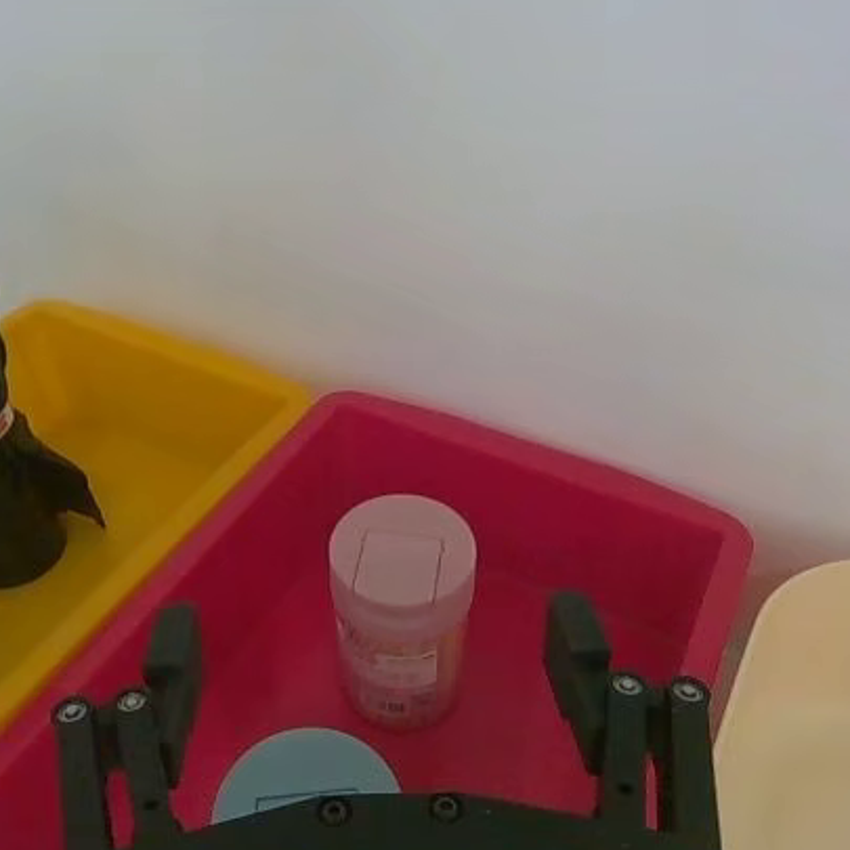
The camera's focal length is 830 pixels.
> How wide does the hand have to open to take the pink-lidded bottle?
The estimated width of the pink-lidded bottle is 43 mm.
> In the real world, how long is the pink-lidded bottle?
In the real world, the longest dimension of the pink-lidded bottle is about 88 mm.
